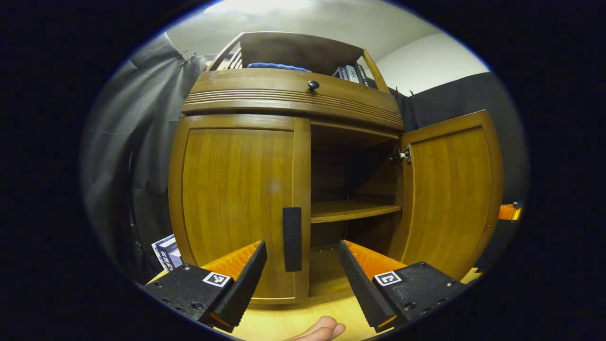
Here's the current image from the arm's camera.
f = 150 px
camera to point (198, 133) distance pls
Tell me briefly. The depth is 8.7 inches.
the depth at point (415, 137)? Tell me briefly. 11.1 inches, roughly.
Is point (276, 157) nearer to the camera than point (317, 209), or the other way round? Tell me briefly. Should be point (276, 157).
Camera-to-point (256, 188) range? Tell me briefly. Depth: 9.5 inches.
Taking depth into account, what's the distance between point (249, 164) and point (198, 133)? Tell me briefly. About 4.9 inches, straight-line.
